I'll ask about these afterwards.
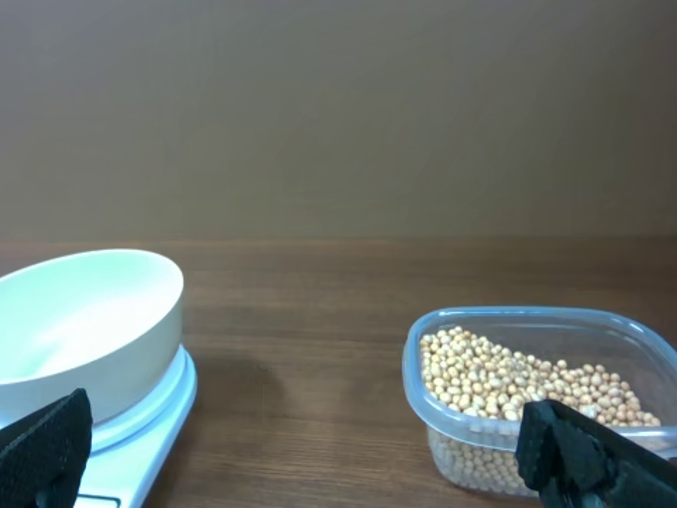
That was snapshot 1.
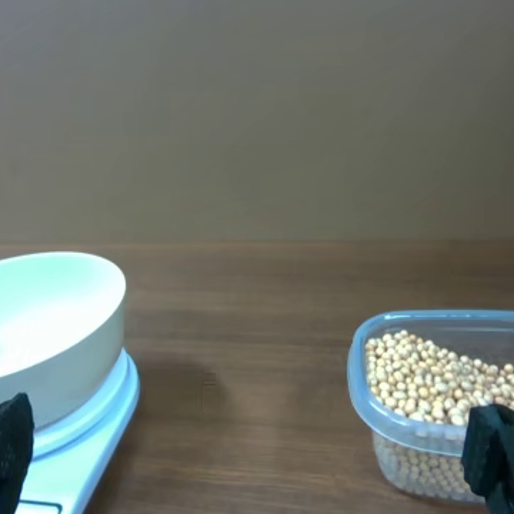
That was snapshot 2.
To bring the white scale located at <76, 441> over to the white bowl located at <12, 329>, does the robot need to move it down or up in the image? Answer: Up
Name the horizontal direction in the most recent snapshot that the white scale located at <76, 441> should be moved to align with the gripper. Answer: Right
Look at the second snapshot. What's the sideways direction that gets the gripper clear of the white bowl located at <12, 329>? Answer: Right
